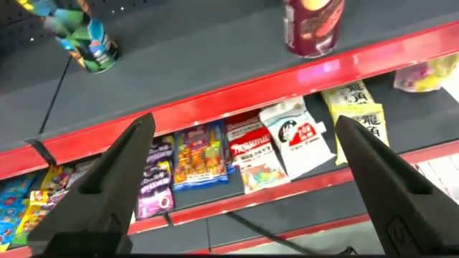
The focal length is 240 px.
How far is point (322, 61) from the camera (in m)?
0.288
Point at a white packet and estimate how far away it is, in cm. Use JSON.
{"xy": [295, 130], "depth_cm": 65.2}
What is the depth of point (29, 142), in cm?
33.7
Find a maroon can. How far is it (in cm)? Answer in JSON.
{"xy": [313, 15], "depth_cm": 24.7}
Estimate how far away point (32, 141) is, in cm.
33.6
